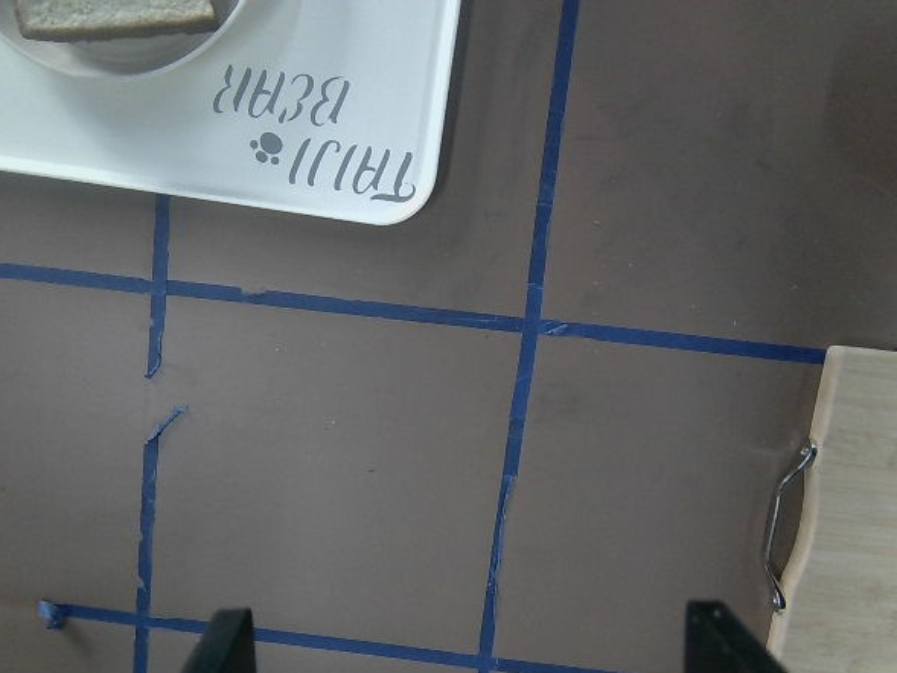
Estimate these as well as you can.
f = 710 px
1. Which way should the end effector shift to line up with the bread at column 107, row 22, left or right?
left
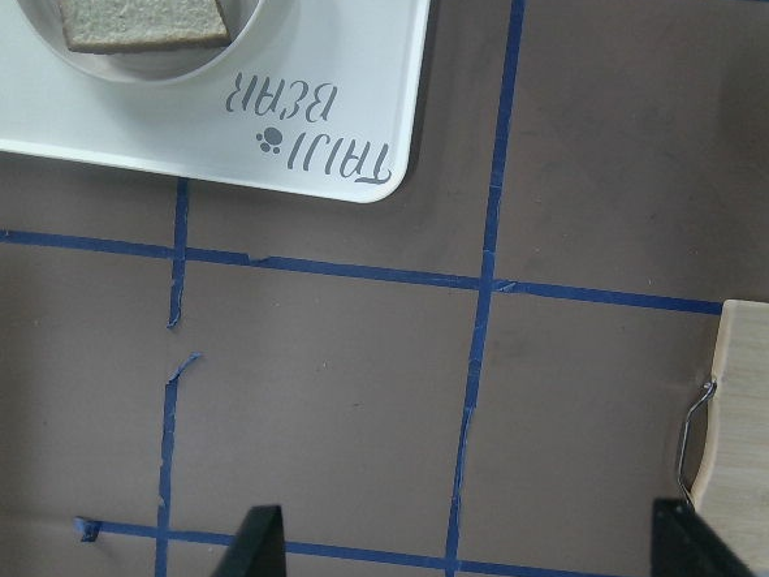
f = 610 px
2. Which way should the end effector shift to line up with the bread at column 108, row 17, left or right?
left
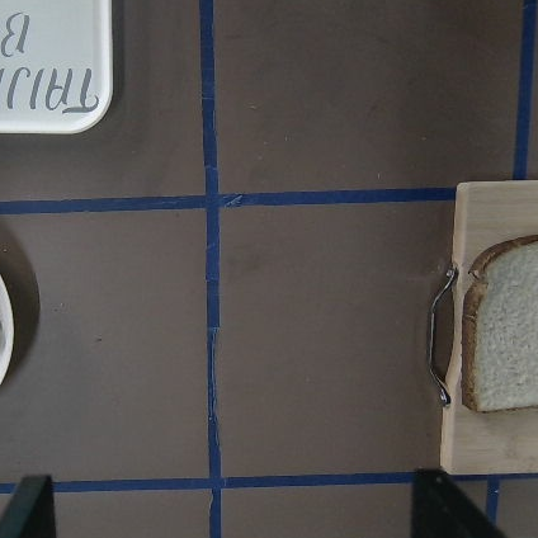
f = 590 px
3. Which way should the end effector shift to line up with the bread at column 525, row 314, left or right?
right
